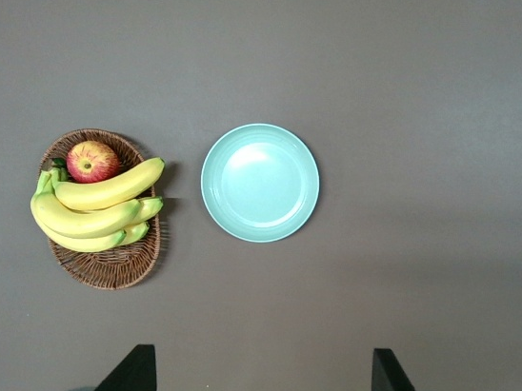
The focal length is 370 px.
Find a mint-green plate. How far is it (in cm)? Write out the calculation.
Location: (260, 173)
Edge pixels: (260, 124), (260, 242)
Span in the image = 242 - 124 = 118 px
True span ~ 19.8 cm
Distance from the camera = focal length * true span / span in the image = 370 * 19.8 / 118 = 62.1 cm
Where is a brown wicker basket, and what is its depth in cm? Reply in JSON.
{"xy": [114, 268], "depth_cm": 66.9}
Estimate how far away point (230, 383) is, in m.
0.715
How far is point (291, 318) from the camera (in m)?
0.685
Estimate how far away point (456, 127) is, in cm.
61.1
